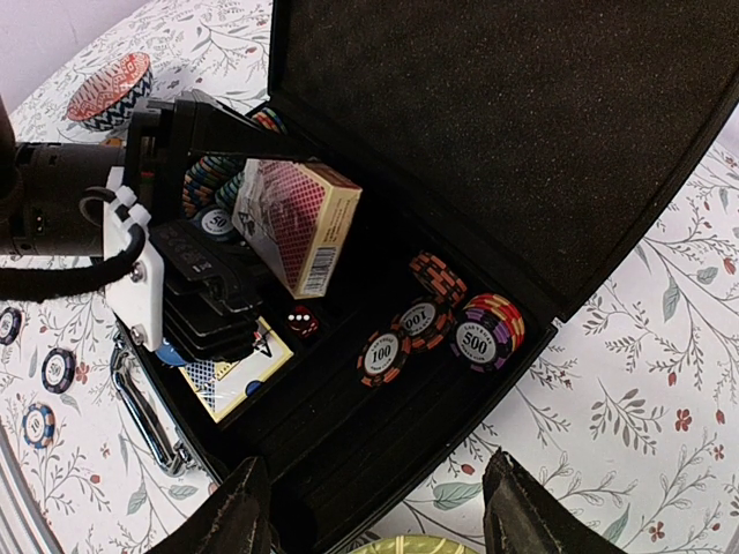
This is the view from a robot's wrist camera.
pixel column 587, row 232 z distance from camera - 7.3 inches
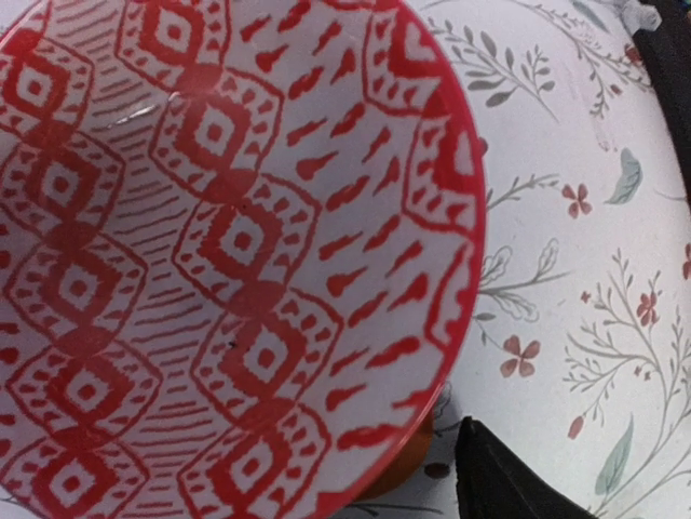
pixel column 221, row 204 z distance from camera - 3.6 inches
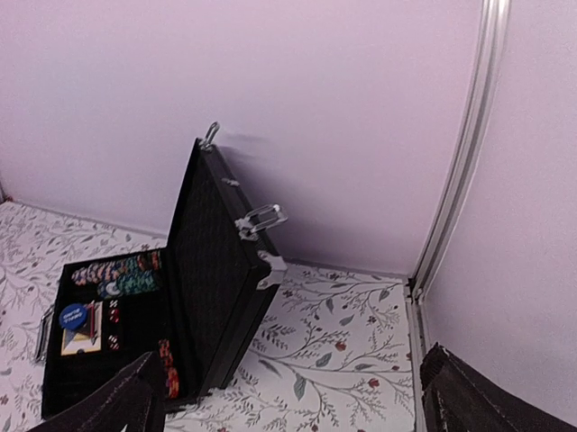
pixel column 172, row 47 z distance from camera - 16.1 inches
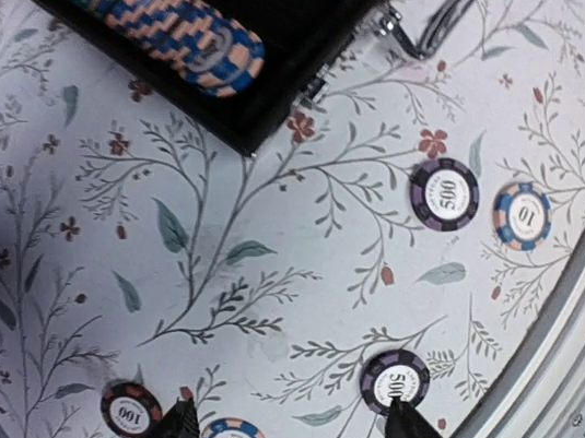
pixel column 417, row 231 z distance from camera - 7.7 inches
